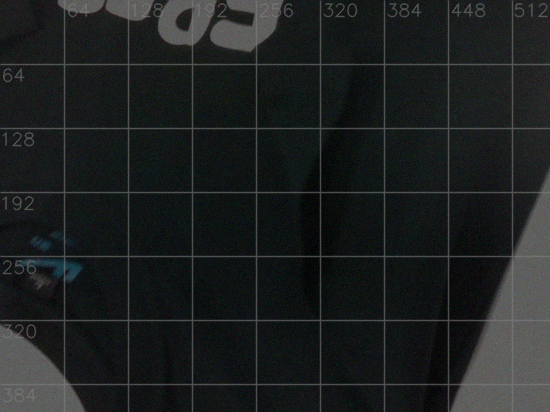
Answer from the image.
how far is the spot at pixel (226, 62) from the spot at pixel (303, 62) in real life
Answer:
0.043 m
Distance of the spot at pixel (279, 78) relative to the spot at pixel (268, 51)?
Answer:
0.016 m
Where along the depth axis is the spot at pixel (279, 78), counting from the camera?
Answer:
0.278 m
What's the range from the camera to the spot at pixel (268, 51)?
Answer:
0.280 m
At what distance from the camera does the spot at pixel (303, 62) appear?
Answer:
0.278 m
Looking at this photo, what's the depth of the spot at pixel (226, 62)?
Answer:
0.286 m
